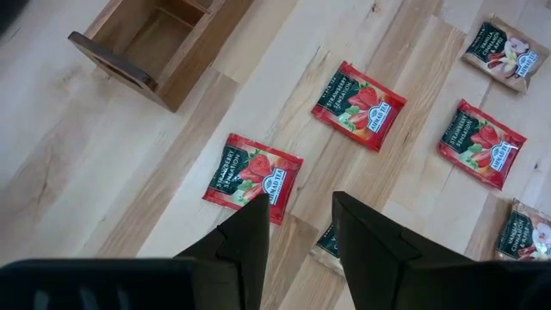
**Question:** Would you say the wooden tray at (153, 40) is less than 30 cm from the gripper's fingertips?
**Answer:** Yes

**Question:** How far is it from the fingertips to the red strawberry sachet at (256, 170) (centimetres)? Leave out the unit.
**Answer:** 14.9

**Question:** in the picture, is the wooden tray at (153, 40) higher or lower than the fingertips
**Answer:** Higher

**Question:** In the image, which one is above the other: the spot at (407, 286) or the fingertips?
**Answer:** The fingertips

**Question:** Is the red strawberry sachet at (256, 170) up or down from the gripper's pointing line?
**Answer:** down

